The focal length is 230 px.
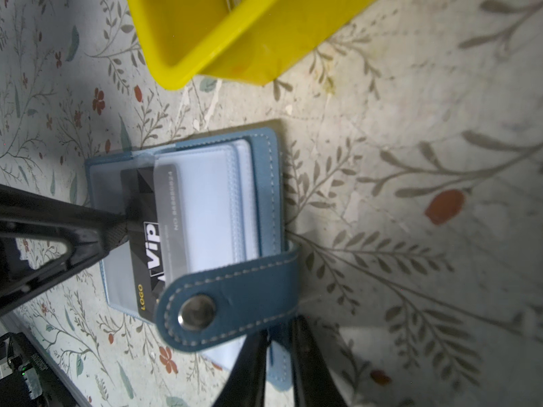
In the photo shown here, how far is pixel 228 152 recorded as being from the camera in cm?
8.9

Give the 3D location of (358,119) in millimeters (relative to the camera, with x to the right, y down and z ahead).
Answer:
(29, -26, 73)

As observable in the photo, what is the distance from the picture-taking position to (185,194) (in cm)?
10.6

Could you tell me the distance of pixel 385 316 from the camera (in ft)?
0.252

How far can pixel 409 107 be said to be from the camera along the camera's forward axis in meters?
0.065

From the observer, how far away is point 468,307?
0.209 ft

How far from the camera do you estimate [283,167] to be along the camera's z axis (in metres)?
0.090

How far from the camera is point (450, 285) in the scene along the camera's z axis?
0.066 m

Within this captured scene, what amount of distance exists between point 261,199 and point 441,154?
0.195 ft

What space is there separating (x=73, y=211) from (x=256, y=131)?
100 millimetres

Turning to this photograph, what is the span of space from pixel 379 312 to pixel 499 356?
31 mm

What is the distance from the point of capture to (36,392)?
299mm

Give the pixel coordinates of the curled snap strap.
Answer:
(226, 299)

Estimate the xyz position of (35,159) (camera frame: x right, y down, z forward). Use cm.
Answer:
(-23.8, -4.2, 24.0)

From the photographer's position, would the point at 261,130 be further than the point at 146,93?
No

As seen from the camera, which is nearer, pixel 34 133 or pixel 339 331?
pixel 339 331

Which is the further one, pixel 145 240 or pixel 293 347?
pixel 145 240

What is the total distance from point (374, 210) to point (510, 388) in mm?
58
